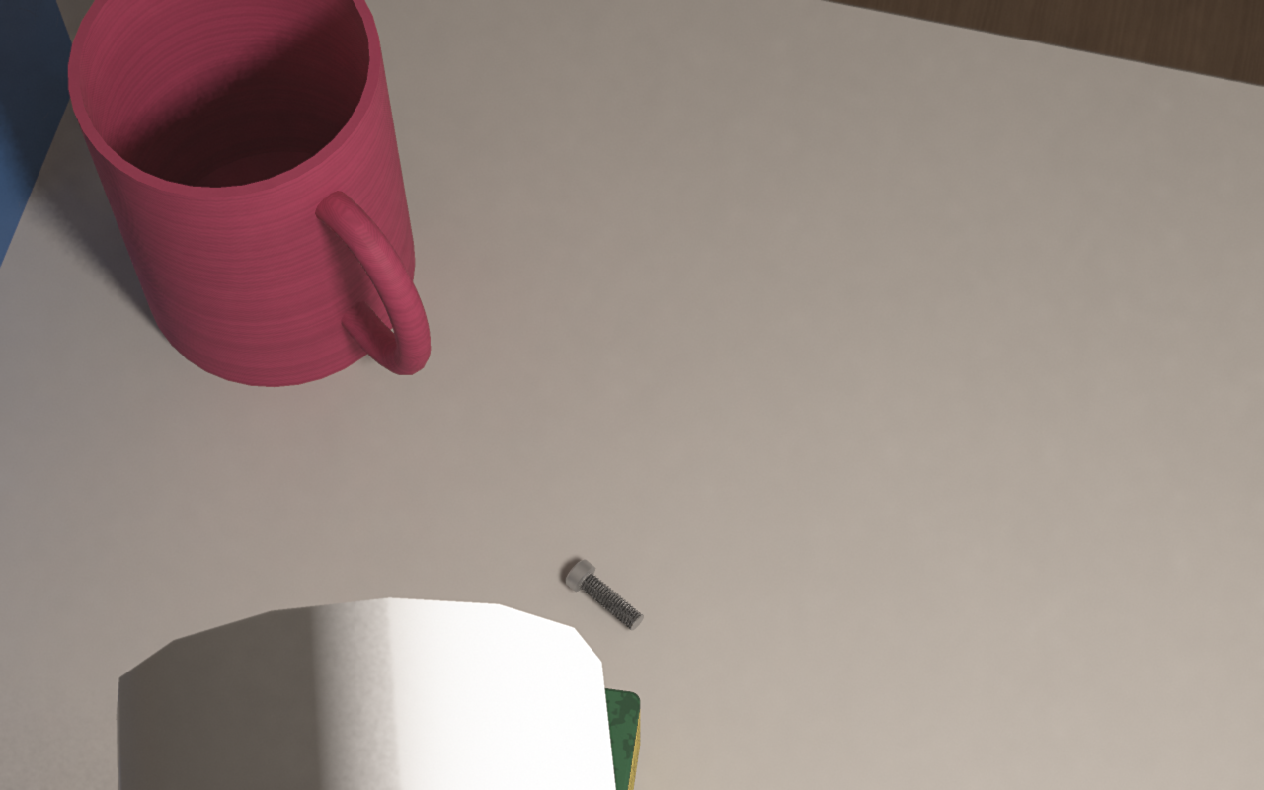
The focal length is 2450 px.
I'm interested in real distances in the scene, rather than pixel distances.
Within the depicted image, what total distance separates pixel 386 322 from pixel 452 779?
45.4cm

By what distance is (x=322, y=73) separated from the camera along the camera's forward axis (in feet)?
2.406

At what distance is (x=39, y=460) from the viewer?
74.0 centimetres

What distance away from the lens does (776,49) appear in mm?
803

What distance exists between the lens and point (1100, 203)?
0.778 meters

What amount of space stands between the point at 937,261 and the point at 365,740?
48.8cm

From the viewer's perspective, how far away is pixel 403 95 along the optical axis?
796 mm

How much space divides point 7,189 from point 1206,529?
380 mm

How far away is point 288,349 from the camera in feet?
2.390

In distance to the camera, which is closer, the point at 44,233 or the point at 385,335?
the point at 385,335

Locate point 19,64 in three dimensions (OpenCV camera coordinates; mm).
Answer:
(-187, -101, 747)

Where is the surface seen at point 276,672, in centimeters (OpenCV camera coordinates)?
(-4.5, 3.5, 31.0)

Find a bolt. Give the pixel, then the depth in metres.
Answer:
[602, 593], 0.713 metres

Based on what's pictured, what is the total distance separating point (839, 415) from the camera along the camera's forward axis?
74.6cm

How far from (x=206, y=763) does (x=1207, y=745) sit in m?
0.451

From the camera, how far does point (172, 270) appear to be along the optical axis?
2.272ft

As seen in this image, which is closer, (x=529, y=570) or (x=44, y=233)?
(x=529, y=570)

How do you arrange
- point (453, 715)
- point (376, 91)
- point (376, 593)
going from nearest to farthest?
1. point (453, 715)
2. point (376, 91)
3. point (376, 593)
